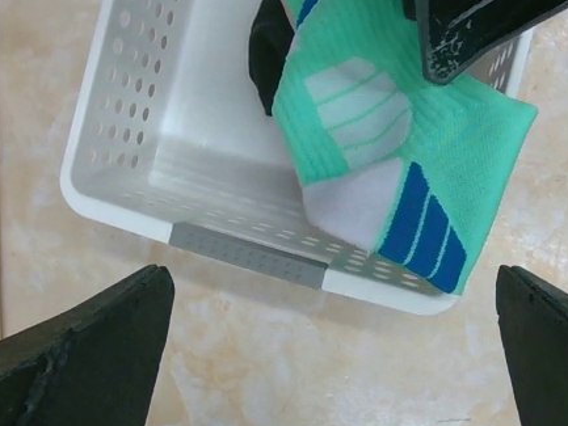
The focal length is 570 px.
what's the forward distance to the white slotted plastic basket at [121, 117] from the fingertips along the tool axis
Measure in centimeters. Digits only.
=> 16.3
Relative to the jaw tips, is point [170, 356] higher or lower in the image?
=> lower
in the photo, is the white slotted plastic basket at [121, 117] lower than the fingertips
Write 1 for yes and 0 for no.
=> 0
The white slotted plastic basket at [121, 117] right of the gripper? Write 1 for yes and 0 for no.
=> 0
